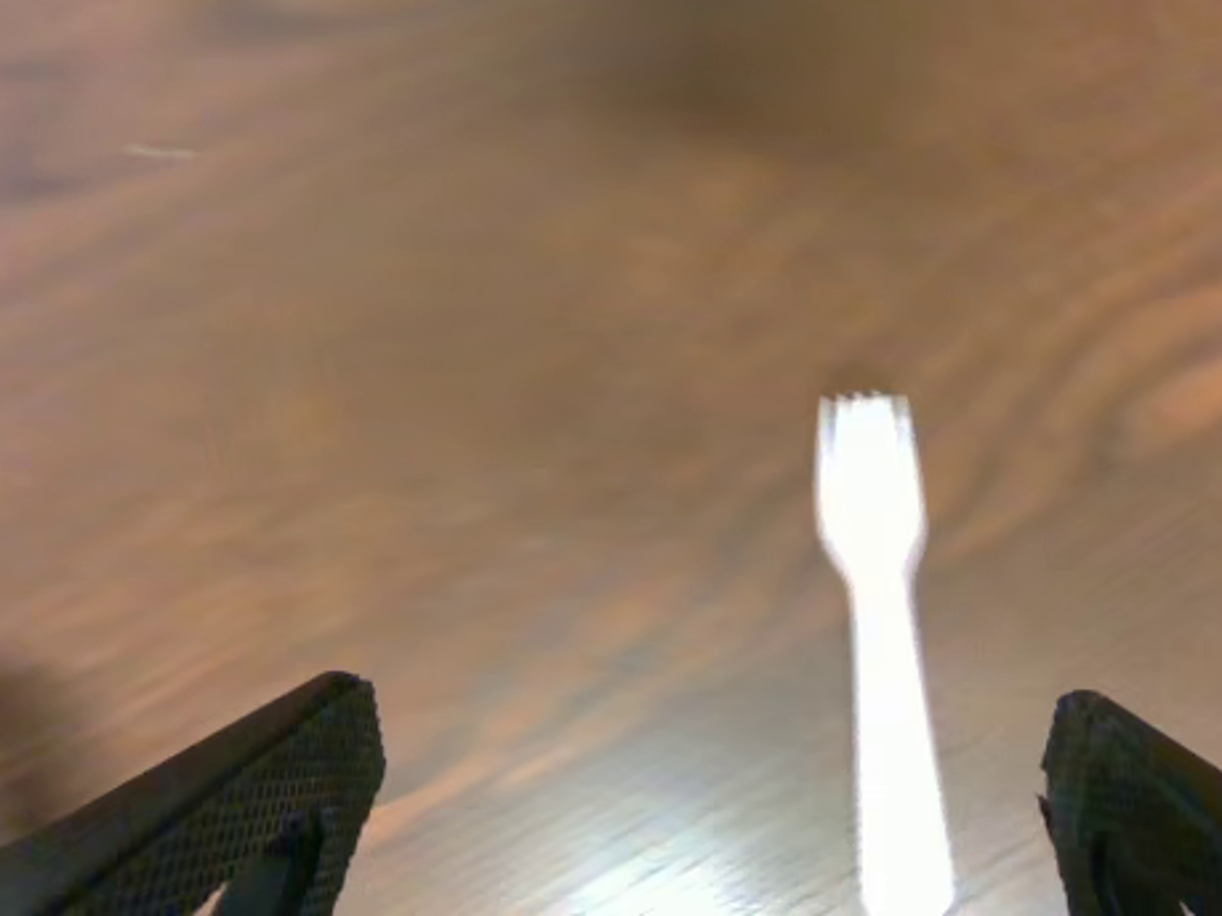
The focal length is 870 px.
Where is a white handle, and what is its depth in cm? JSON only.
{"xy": [901, 805], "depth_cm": 25.9}
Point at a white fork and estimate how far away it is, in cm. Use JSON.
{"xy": [869, 504], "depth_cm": 26.0}
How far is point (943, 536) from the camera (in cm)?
25.9
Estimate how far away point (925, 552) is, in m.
0.259
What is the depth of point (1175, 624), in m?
0.254
